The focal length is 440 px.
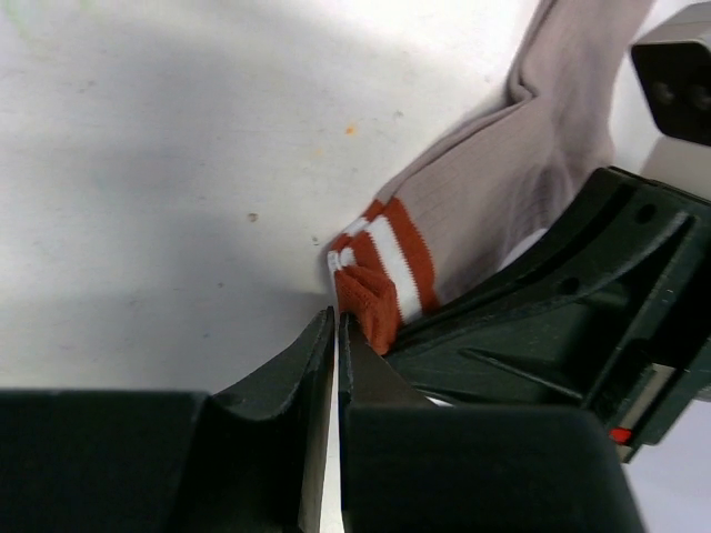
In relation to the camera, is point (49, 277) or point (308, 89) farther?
point (308, 89)

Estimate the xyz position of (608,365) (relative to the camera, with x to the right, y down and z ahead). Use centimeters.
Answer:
(9.1, 3.4, 15.4)

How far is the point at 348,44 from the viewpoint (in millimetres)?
132

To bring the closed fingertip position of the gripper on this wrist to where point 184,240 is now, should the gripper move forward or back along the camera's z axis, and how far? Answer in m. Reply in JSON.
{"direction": "back", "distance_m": 0.027}

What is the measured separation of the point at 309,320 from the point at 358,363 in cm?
6.8

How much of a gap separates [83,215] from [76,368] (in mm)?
42

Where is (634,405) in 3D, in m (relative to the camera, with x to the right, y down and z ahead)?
(0.098, 0.048, 0.150)

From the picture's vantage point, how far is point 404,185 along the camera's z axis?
16.4cm

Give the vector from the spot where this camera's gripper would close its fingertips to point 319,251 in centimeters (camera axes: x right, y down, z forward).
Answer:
(-0.6, -2.4, 0.4)

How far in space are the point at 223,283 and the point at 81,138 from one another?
0.06m

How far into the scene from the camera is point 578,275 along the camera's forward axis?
0.15 m

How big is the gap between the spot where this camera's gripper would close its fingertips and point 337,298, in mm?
10

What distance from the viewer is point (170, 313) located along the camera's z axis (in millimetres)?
127

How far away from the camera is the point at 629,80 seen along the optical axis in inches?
9.91

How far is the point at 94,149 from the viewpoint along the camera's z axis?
0.10 meters

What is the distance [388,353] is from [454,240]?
0.185 feet

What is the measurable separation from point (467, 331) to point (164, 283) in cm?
10.7

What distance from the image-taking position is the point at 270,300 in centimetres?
14.8

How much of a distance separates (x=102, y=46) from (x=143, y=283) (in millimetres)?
59

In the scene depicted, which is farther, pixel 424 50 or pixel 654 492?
pixel 654 492

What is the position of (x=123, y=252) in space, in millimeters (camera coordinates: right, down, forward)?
(-60, -4, 113)

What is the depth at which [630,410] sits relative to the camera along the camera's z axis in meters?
0.15

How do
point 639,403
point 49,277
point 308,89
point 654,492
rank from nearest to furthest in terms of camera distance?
point 49,277 → point 308,89 → point 639,403 → point 654,492

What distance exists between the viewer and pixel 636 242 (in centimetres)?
14.0

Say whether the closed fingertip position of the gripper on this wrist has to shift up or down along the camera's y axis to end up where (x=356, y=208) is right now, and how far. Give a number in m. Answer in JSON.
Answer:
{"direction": "up", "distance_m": 0.040}

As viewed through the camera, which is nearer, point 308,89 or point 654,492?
point 308,89

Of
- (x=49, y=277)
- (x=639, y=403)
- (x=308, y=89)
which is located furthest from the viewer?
(x=639, y=403)
